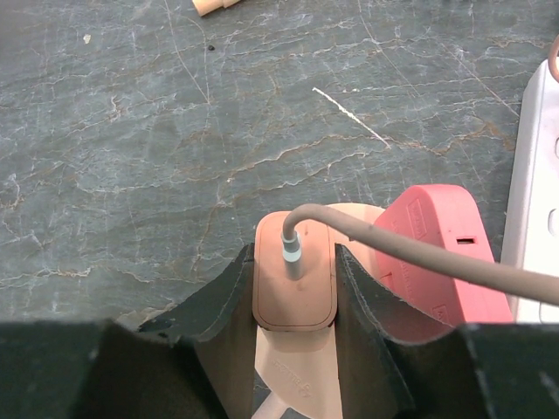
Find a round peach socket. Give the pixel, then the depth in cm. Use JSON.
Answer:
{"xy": [310, 362], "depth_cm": 17.9}

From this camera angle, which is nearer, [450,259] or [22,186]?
[450,259]

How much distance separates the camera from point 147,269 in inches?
8.92

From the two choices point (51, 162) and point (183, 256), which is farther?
point (51, 162)

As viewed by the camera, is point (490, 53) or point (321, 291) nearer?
point (321, 291)

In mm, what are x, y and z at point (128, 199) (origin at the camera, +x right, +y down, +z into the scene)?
(-97, -6, 248)

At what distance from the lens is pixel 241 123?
0.257 meters

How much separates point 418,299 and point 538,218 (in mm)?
86

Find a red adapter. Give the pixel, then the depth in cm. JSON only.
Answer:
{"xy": [450, 214], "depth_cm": 12.1}

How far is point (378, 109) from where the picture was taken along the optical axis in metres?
0.243

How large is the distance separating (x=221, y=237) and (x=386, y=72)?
15.7cm

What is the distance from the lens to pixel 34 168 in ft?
0.892

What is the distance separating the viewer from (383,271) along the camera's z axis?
0.511 ft

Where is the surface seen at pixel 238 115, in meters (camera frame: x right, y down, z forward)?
(-0.027, -0.064, 0.260)

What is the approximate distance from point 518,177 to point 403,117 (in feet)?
0.253

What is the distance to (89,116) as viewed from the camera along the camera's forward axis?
11.15 inches

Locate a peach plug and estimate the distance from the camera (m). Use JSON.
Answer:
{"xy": [293, 292], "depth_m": 0.125}

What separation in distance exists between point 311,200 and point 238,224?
4.6 centimetres

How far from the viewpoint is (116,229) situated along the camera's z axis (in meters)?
0.241

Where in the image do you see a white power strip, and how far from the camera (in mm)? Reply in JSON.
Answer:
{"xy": [552, 218], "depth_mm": 167}

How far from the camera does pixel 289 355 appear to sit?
17.9 centimetres
